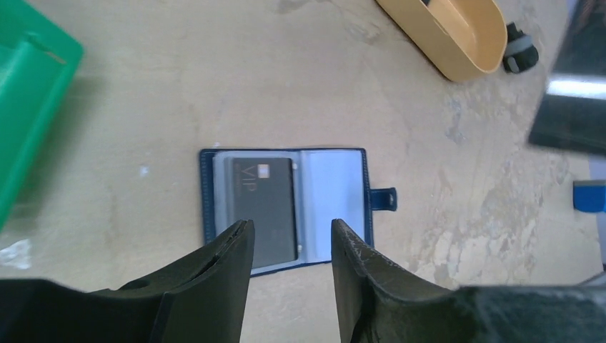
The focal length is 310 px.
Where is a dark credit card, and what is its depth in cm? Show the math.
Location: (261, 208)
Opposite edges: (258, 158), (264, 267)
Span in the image = √((264 - 258)² + (267 - 158)²) = 109 px
Real span ≈ 8.4 cm
Distance = focal length · real span / span in the image = 310 · 8.4 / 109 = 23.9 cm
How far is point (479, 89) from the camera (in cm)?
40.8
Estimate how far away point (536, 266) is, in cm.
43.8
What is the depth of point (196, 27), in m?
0.24
